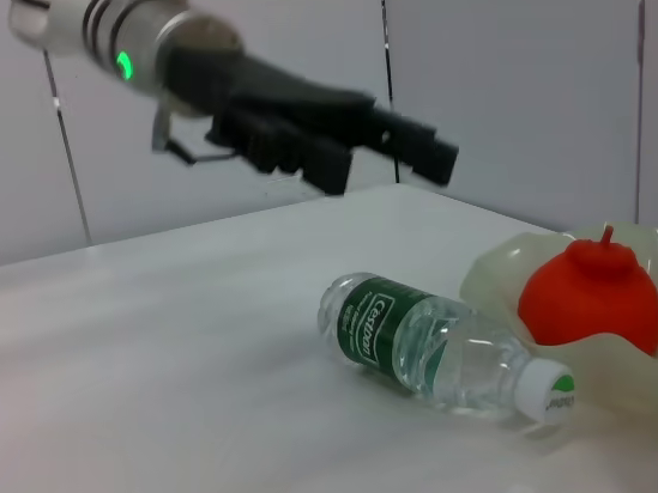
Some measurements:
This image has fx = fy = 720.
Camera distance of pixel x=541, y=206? 72.9 centimetres or so.
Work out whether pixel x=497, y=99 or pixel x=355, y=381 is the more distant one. Pixel x=497, y=99 lies farther out.
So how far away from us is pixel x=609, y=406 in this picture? The camera is 40.6 centimetres from pixel x=609, y=406.
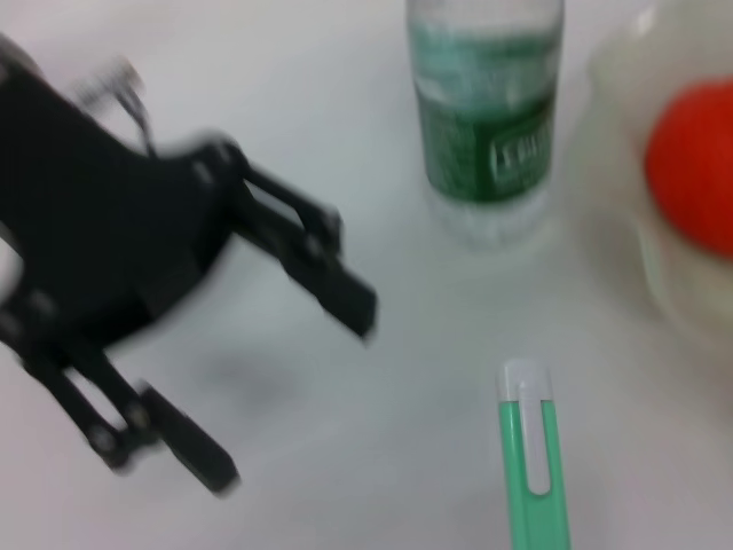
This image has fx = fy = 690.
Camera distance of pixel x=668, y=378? 28.1 centimetres or so.
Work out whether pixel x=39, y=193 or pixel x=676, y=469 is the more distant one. Pixel x=676, y=469 lies farther out.
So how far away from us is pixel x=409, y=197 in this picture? The camera is 35.5 centimetres from pixel x=409, y=197.
